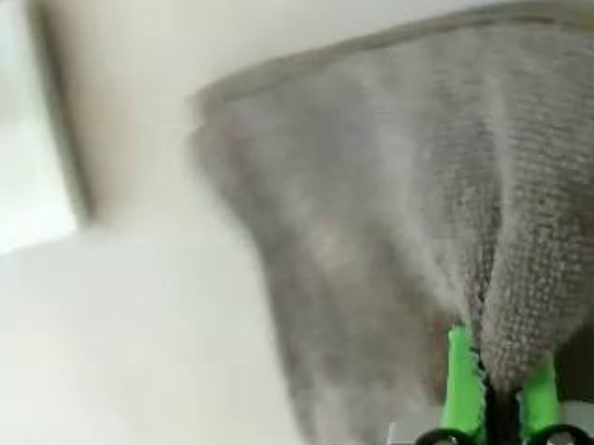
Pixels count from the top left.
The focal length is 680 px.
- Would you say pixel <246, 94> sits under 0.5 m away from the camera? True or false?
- true
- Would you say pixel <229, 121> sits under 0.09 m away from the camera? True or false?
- false
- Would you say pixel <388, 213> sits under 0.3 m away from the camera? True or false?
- true
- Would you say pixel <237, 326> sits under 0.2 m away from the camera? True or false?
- false
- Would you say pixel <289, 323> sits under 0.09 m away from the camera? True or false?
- false
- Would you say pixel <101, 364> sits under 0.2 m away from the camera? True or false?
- false
